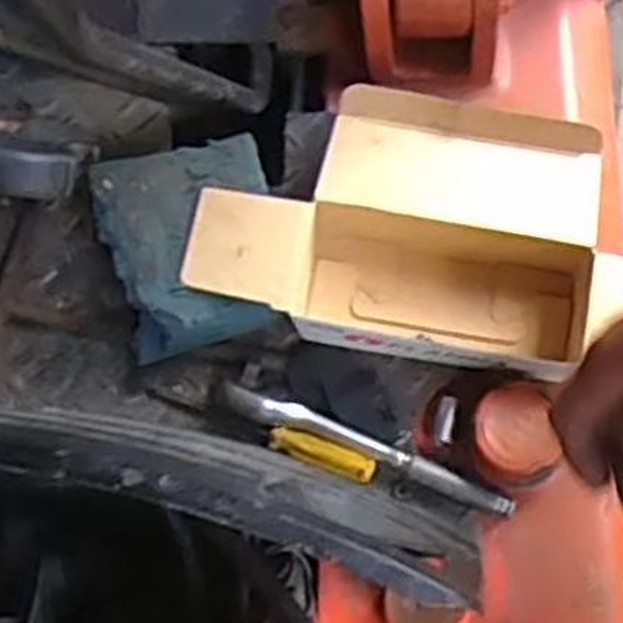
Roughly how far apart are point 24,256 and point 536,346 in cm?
35.1

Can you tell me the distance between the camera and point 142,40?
0.695 m

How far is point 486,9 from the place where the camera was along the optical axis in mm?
597

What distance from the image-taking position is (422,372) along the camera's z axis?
62.5cm

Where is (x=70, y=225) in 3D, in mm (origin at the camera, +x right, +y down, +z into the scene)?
(-163, -61, 681)

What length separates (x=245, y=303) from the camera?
0.585 m

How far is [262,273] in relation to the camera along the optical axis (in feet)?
1.897

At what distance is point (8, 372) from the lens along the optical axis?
2.171ft

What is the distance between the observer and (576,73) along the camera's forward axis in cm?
66.3

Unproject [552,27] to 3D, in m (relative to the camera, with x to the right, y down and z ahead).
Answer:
(0.174, -0.206, 0.663)

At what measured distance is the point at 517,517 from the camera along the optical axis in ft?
1.919

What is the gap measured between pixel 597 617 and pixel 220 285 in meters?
0.299

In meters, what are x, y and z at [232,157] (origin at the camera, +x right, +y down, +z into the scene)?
(-0.049, -0.100, 0.616)

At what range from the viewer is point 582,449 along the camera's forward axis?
0.484m

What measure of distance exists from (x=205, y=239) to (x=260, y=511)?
23.3cm

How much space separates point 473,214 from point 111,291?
0.820 ft

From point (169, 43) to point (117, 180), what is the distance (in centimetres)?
14.8

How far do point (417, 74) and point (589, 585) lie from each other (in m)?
0.356
